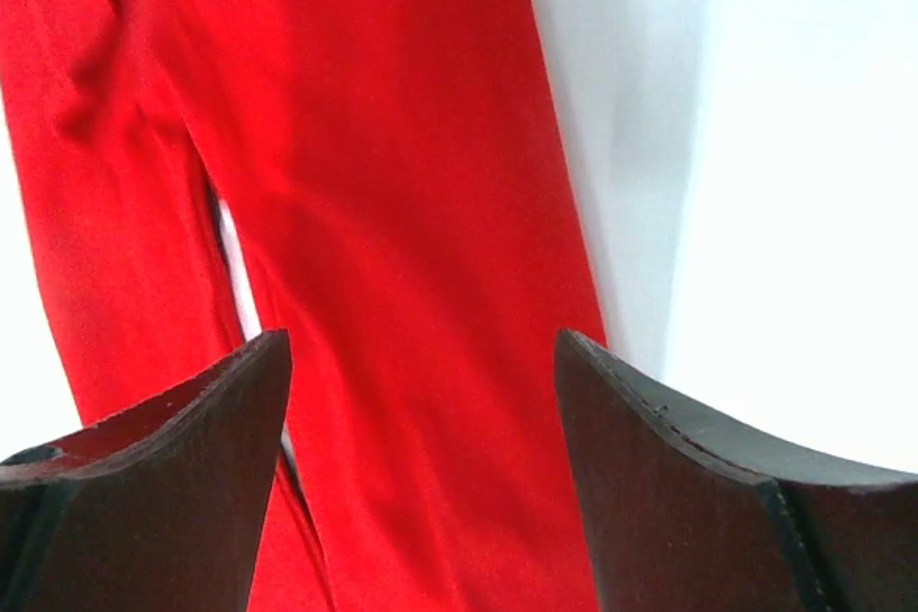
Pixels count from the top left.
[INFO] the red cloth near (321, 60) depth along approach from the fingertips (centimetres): 10.2
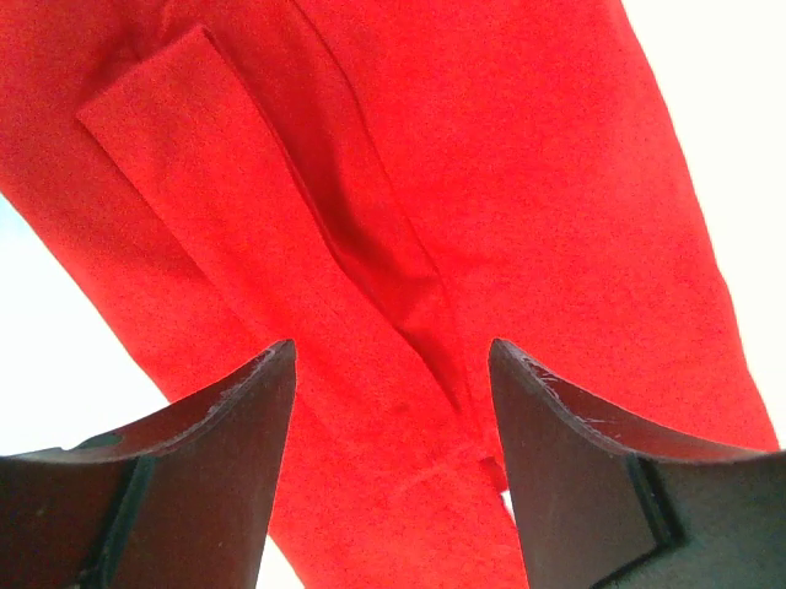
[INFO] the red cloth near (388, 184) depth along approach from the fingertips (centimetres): 6.8
